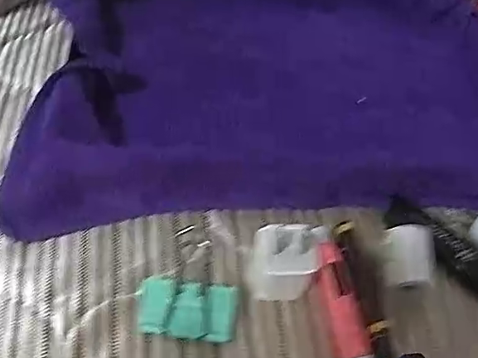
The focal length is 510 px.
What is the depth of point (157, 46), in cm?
35.6
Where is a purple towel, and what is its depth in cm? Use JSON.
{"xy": [205, 86], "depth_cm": 33.1}
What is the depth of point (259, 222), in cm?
27.1
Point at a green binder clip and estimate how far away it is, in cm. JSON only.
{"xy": [178, 307], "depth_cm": 22.9}
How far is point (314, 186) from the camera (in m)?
0.262
